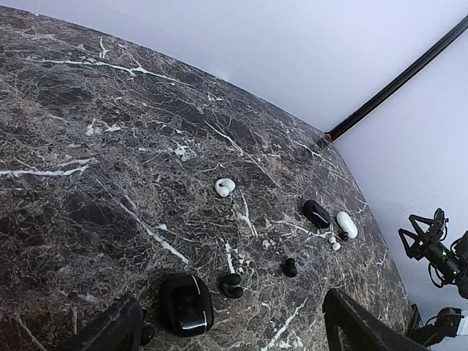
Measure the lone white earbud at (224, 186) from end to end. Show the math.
Physical span ≈ 2.4 cm
Edge pixels: (217, 179), (230, 192)
Apparent span = √((230 - 217)² + (192 - 179)²) = 18 px
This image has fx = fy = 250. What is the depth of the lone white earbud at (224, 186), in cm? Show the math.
Distance = focal length × physical span / apparent span = 250 × 2.4 / 18 = 33.3 cm
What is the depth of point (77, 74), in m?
0.261
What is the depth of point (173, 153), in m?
0.300
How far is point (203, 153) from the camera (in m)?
0.338
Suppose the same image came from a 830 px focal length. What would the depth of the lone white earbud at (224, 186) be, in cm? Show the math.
Distance = focal length × physical span / apparent span = 830 × 2.4 / 18 = 110.7 cm
